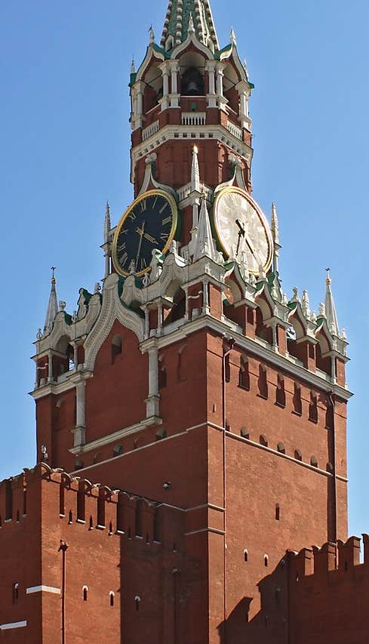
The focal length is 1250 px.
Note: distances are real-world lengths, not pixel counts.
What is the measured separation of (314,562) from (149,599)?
7762mm

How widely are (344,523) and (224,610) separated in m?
9.63

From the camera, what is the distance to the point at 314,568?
48.8 m

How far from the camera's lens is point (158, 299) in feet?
165

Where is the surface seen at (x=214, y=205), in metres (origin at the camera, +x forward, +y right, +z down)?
(53.80, 1.30, -5.00)

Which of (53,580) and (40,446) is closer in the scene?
(53,580)

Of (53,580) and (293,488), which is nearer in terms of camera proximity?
(53,580)

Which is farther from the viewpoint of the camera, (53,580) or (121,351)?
(121,351)

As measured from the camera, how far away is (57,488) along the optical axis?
41.9 metres

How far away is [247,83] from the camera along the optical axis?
59305mm

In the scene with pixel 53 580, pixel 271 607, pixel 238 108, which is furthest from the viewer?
pixel 238 108

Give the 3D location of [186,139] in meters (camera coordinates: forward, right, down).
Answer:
(56.47, 0.07, -8.26)

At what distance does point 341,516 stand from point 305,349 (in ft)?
23.7

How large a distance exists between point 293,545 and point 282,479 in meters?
2.62

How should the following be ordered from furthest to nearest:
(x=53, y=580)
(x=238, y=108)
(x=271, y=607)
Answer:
(x=238, y=108), (x=271, y=607), (x=53, y=580)

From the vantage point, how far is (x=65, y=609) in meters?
40.8

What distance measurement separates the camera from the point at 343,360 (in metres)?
55.7

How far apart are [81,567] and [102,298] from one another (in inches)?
580

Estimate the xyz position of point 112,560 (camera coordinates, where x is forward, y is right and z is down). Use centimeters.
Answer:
(4319, -251, 824)

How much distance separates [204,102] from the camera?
57664mm

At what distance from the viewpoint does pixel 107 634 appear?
42301mm

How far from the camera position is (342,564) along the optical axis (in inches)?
1862

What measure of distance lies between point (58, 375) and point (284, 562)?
514 inches
